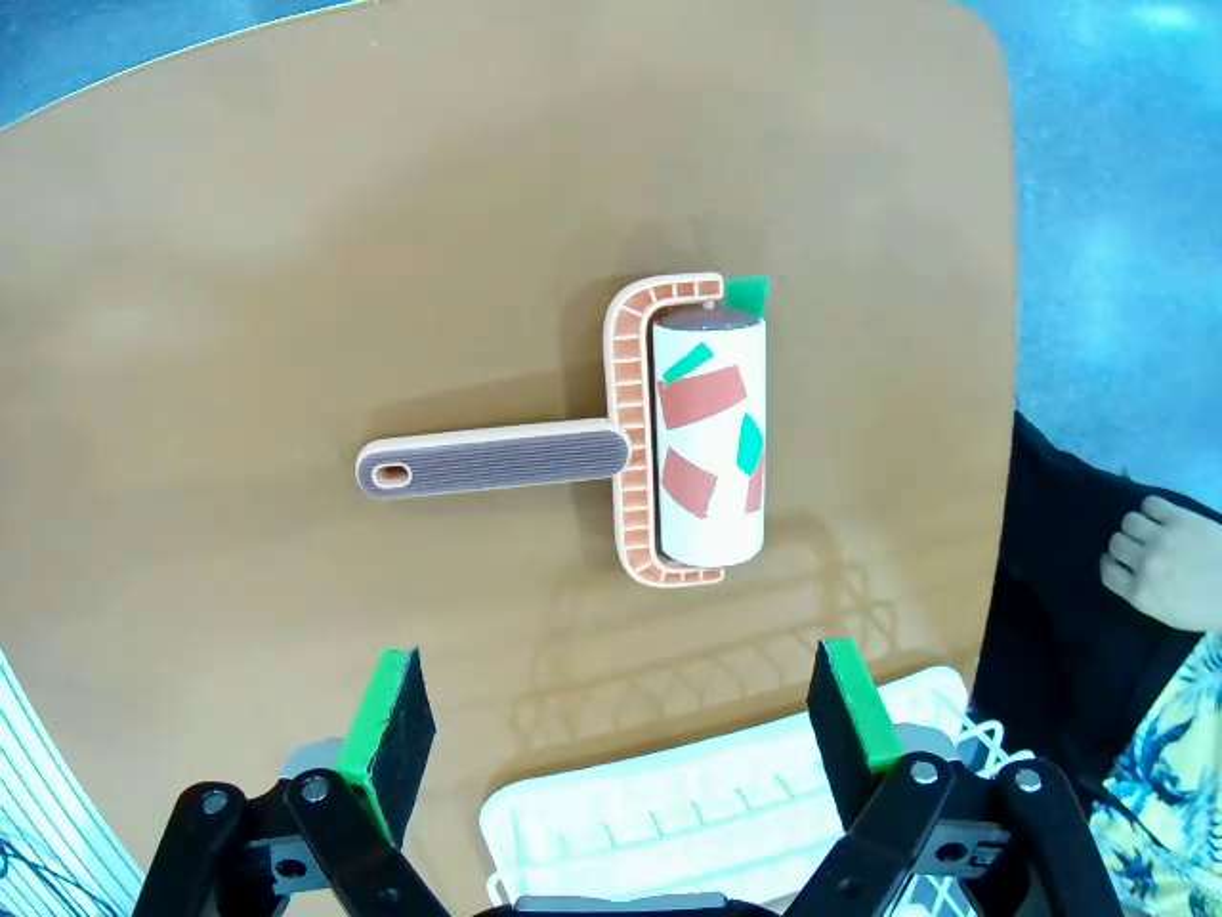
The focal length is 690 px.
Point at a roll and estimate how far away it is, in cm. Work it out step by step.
Pixel: (711, 367)
Endpoints: (655, 436), (764, 436)
Span in the image = 764 - 655 = 109 px
Actual span ≈ 4.4 cm
Depth = focal length × actual span / span in the image = 690 × 4.4 / 109 = 27.9 cm
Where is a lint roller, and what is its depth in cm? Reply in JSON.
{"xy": [676, 444], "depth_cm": 27.4}
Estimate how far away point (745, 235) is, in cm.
28.9
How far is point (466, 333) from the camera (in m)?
0.280
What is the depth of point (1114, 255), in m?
1.223
